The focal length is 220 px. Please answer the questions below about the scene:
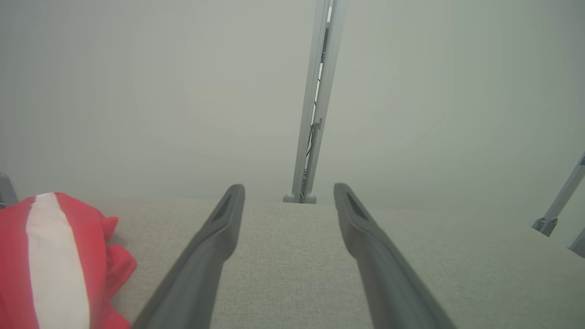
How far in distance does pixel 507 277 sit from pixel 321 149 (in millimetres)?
520

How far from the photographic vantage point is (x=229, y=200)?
0.303 ft

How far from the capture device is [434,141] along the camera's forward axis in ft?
2.423

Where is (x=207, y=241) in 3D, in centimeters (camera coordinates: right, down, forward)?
(-2.8, 2.2, 7.4)

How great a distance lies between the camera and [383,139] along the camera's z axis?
0.722 meters

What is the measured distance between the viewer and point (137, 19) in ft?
1.735

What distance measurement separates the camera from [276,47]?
1.916ft

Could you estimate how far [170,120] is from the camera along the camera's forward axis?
2.085 feet

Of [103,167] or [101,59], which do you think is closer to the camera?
[101,59]

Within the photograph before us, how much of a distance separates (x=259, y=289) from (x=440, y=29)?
0.772m

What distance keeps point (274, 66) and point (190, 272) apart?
0.629 metres

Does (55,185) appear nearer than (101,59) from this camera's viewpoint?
No

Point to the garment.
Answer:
(55, 265)

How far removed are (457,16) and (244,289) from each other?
82.4 cm

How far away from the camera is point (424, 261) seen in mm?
341

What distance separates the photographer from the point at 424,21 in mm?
587

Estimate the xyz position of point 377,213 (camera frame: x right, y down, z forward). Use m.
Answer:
(0.180, 0.082, 0.480)

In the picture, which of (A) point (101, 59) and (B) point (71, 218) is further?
(A) point (101, 59)
